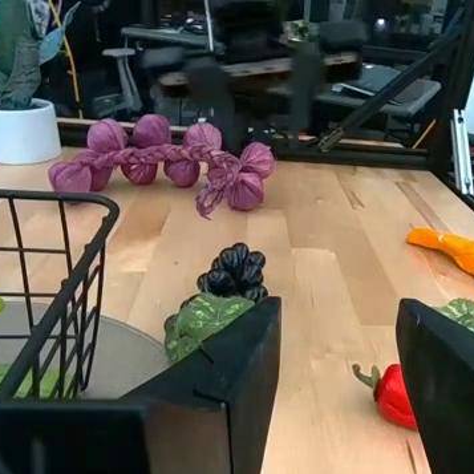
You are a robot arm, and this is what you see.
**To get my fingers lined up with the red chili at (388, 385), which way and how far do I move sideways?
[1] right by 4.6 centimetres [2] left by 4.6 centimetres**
1

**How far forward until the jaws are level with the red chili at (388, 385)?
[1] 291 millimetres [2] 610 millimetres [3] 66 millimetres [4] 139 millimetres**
4

